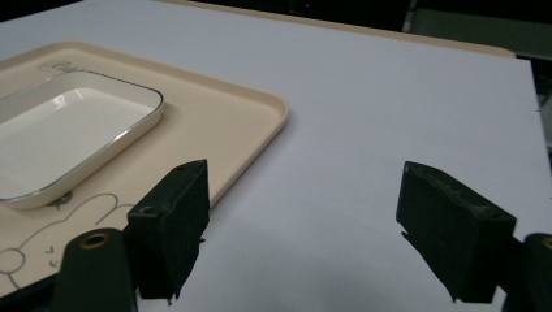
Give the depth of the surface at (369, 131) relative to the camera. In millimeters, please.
258 millimeters.
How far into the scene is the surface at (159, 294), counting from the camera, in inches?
2.7 inches.
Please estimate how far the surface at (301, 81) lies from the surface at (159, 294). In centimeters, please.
29.2 centimeters.
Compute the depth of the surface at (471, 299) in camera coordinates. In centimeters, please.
7.0 centimeters.
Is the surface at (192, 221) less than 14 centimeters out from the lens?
Yes.
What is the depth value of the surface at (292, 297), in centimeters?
15.4 centimeters.
